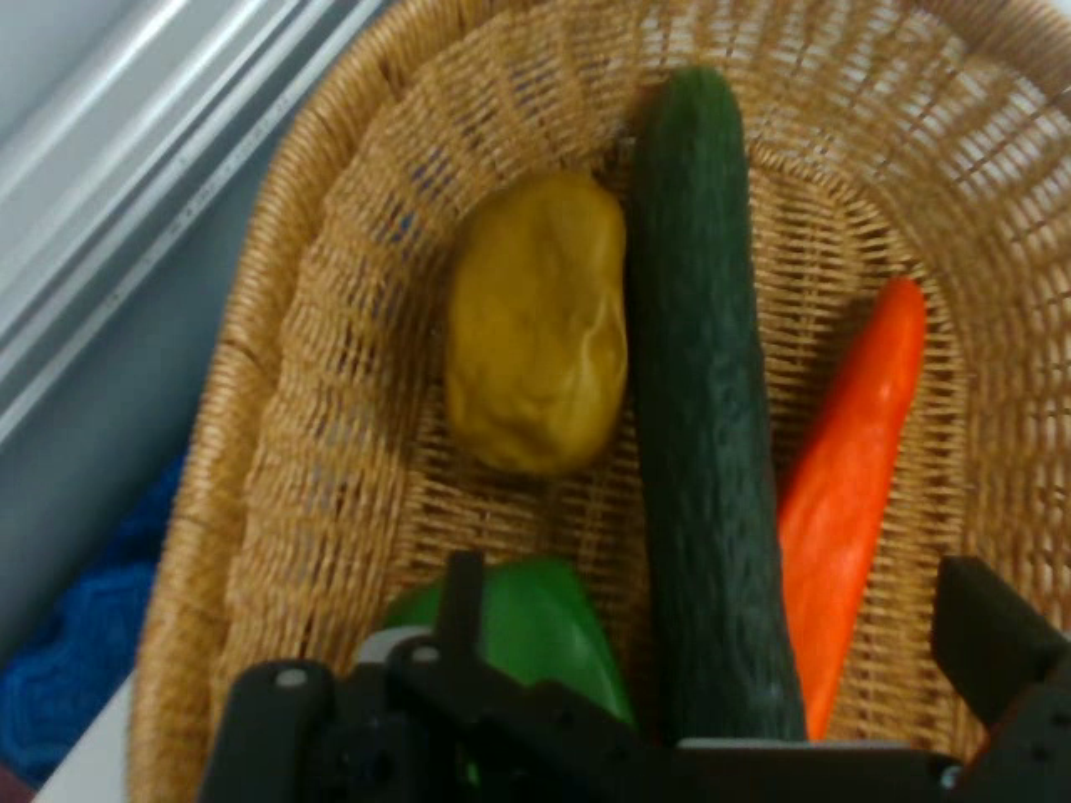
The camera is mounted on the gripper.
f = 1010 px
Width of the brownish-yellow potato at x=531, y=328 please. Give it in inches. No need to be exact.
2 in.
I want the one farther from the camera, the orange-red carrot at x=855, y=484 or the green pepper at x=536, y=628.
The orange-red carrot.
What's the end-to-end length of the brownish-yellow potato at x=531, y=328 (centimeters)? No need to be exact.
9 cm.
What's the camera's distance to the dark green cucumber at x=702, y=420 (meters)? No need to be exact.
0.26 m.
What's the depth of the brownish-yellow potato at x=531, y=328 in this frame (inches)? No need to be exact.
11 in.
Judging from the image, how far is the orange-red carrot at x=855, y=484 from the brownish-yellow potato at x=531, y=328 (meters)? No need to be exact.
0.10 m.
